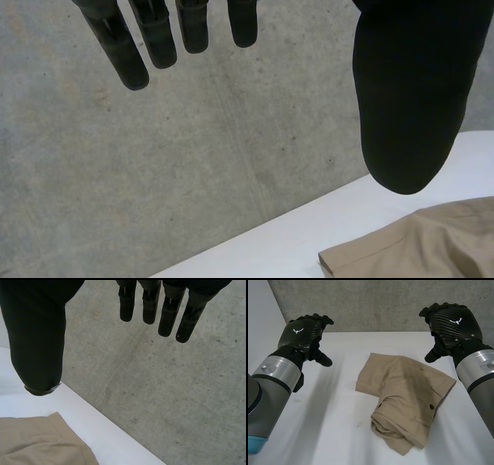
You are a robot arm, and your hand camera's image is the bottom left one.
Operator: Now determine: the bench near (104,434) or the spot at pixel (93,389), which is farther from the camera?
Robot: the spot at pixel (93,389)
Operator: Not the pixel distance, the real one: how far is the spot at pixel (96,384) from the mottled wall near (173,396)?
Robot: 0.372 metres
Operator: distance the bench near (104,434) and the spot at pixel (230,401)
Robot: 0.521 metres
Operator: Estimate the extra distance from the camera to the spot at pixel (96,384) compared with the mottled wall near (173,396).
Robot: 0.103 metres
